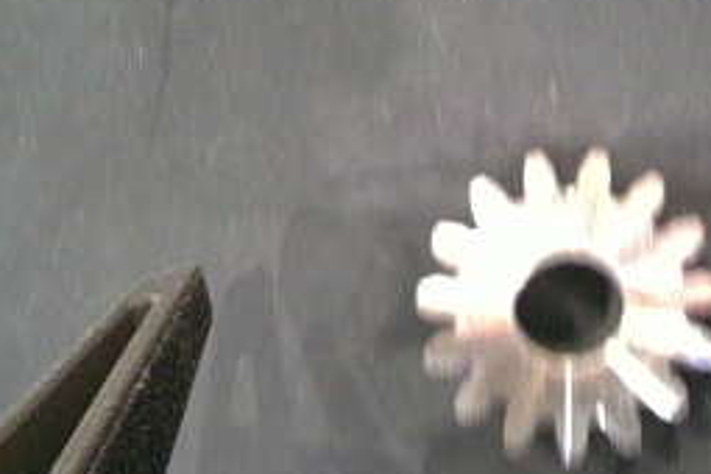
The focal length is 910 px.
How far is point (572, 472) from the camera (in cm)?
15.6
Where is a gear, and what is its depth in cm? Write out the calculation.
Location: (575, 294)
Endpoints: (564, 189), (576, 468)
Apparent size = sqrt((576 - 564)^2 + (468 - 189)^2) = 279 px
Actual size: about 4.0 cm
Distance = focal length * actual size / apparent size = 910 * 4.0 / 279 = 13.0 cm
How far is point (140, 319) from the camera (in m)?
0.112
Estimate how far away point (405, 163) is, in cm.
15.0
